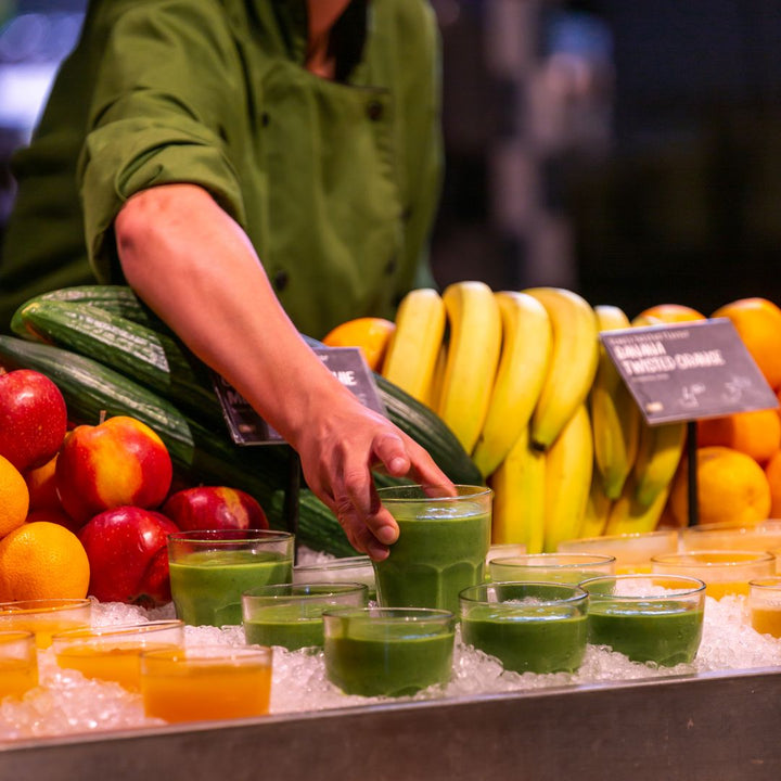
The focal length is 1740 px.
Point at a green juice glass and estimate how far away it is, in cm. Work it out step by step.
Location: (434, 546)
Edge pixels: (404, 606), (464, 485)
Apparent size = √((464 - 404)² + (606 - 485)²) = 135 px
Actual size ≈ 8.4 cm
Distance = focal length · actual size / apparent size = 1740 · 8.4 / 135 = 108.3 cm
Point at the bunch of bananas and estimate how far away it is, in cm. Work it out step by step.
Location: (537, 409)
Edge pixels: (422, 290), (652, 528)
Apparent size = √((652 - 422)² + (528 - 290)²) = 331 px
Actual size ≈ 27.7 cm
Distance = focal length · actual size / apparent size = 1740 · 27.7 / 331 = 145.6 cm
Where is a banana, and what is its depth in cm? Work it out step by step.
Location: (613, 412)
Edge pixels: (609, 306), (617, 497)
Apparent size = √((617 - 609)² + (497 - 306)²) = 191 px
Actual size ≈ 16.1 cm
Distance = focal length · actual size / apparent size = 1740 · 16.1 / 191 = 146.7 cm
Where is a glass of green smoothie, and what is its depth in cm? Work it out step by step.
Location: (387, 649)
Edge pixels: (324, 650), (452, 648)
Apparent size = √((452 - 324)² + (650 - 648)²) = 128 px
Actual size ≈ 7.1 cm
Distance = focal length · actual size / apparent size = 1740 · 7.1 / 128 = 96.5 cm
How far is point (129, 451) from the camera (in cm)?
120.6
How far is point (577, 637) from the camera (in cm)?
100.8
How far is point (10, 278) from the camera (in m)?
1.704
